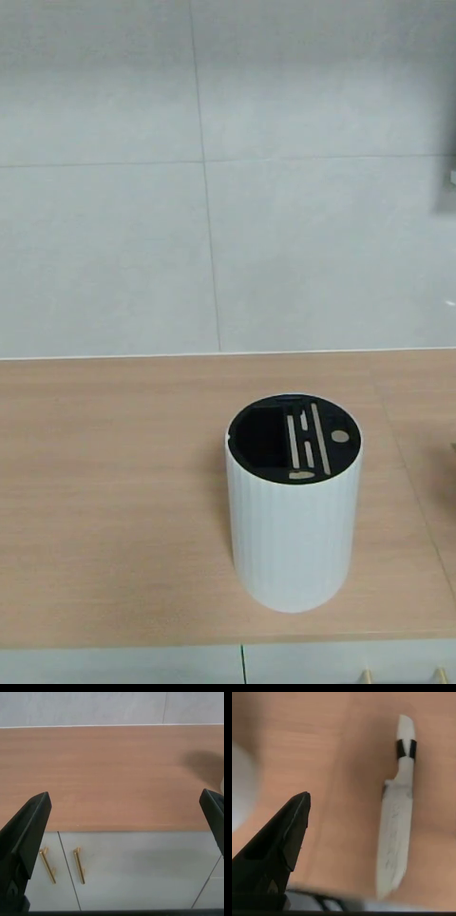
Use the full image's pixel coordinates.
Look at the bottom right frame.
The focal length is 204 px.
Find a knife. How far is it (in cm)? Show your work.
Position in the image: (396, 825)
Opposite edges: (382, 806), (412, 809)
Apparent size = sqrt((412 - 382)^2 + (809 - 806)^2) = 30 px
True size: about 4.4 cm
Distance = focal length * true size / apparent size = 204 * 4.4 / 30 = 29.9 cm
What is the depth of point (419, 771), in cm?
32.6
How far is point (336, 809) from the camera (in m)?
0.310
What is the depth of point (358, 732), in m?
0.358
